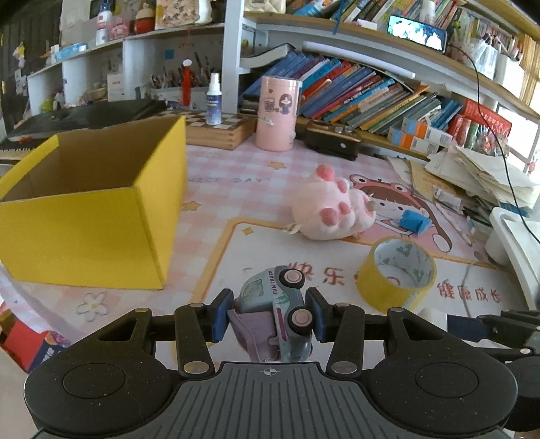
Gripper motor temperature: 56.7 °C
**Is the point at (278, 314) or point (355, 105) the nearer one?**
That would be the point at (278, 314).

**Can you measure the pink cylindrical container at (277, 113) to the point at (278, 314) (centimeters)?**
Somewhere around 44.9 cm.

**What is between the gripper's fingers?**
A shiny grey-purple object

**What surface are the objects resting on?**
They are on a table with a light covering printed with cartoon-like patterns.

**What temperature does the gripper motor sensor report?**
56.7 °C

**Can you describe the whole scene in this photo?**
A black gripper reaches over a table with a light, patterned covering, where a yellow box, a pink plush toy, a yellow ring-shaped roll and a small blue item are laid out. Behind them are a pink cylindrical container, a spray bottle and a row of books under a cluttered wooden shelf.

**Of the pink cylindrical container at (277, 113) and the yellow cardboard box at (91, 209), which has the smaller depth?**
Closer: the yellow cardboard box

